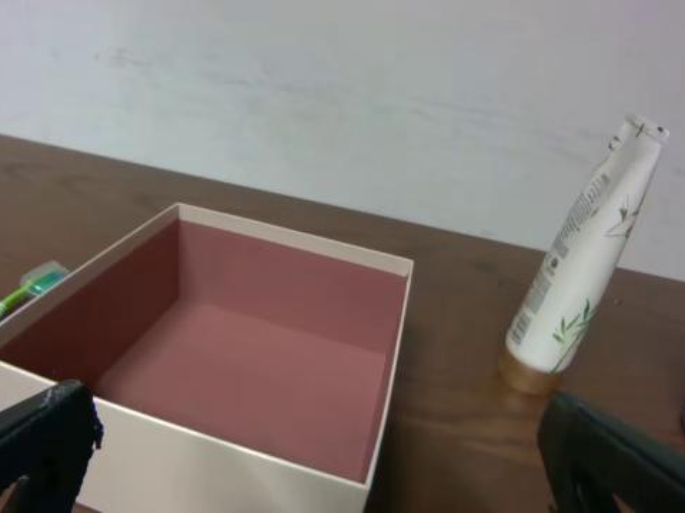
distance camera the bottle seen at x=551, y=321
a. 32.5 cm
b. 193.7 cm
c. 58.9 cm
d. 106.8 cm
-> a
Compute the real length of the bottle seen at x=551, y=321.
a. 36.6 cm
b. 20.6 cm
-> b
